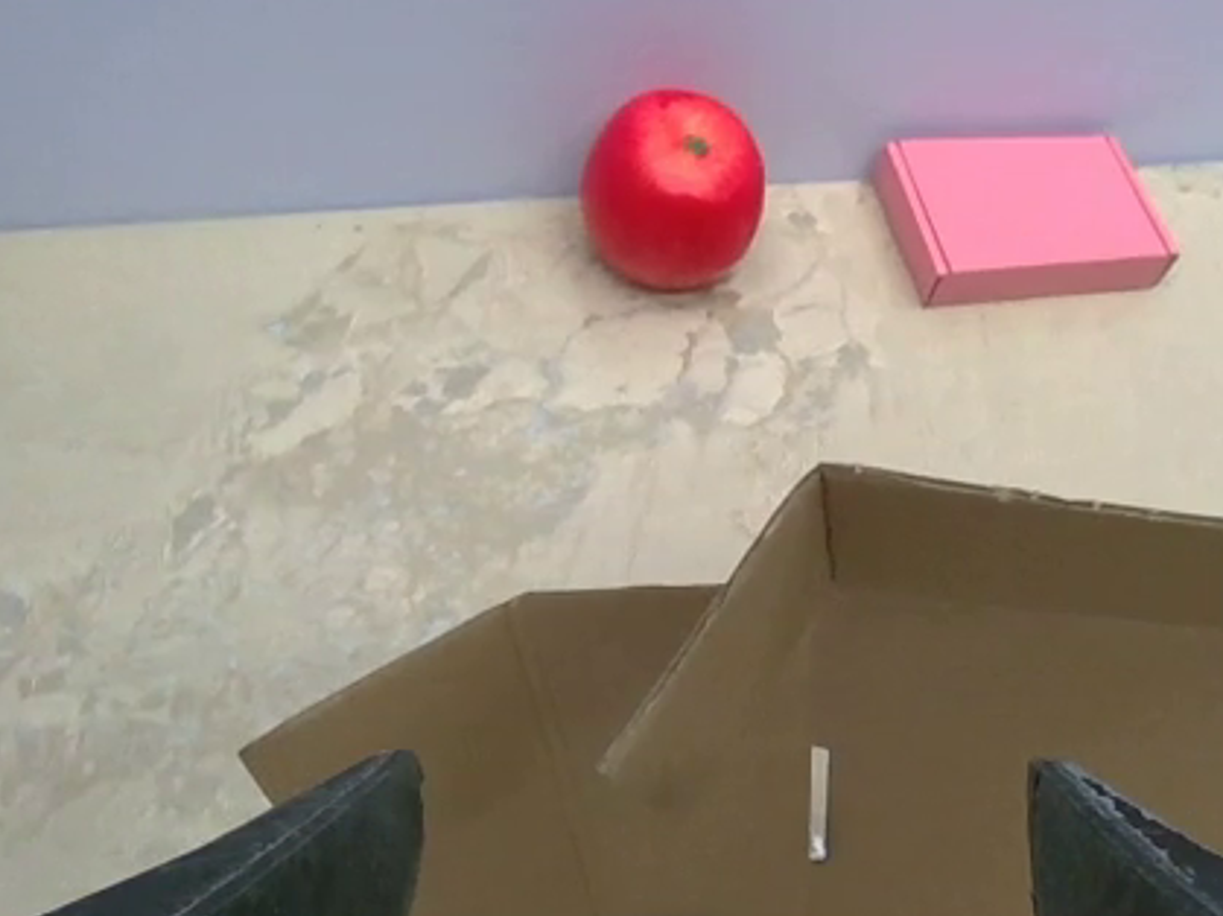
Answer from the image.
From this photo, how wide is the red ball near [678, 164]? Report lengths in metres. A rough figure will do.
Best guess: 0.07 m.
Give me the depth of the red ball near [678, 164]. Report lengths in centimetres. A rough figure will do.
That's 45 cm.
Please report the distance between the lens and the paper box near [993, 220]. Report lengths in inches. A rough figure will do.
It's 21 in away.
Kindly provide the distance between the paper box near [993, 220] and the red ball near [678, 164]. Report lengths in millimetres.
Best guess: 162 mm.
